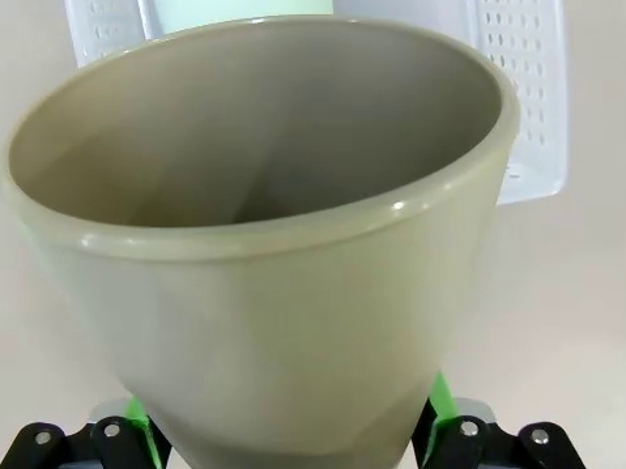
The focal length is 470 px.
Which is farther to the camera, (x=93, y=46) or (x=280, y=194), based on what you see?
(x=93, y=46)

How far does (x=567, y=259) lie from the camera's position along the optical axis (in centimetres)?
29.5

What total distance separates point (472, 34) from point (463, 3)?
20mm

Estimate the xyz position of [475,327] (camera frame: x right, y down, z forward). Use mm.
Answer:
(109, 62, 302)

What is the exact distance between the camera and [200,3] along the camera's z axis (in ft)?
0.814

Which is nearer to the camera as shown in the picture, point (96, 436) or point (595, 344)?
point (96, 436)

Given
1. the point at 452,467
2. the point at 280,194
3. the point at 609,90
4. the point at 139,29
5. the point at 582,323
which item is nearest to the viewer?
the point at 452,467

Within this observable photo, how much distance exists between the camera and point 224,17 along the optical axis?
25.1 centimetres

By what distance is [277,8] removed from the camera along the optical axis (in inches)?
9.89

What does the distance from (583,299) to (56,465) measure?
13.12 inches

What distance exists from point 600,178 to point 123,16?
312 millimetres

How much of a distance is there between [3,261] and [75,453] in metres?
0.253

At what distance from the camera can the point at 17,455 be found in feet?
0.258

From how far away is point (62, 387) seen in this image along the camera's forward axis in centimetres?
30.2

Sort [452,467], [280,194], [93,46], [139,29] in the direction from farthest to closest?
[139,29] > [93,46] > [280,194] > [452,467]

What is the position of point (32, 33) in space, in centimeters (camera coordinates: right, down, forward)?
(-17.8, -12.8, 24.5)

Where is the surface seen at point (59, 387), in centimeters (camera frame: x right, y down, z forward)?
(-18.5, 11.4, 30.2)

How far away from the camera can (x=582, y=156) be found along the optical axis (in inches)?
10.97

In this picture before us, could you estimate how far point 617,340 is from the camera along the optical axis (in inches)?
12.35

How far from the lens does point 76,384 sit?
0.301 metres

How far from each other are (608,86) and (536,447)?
27.8 cm

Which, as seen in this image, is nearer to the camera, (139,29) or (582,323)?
(139,29)

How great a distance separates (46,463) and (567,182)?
0.313m
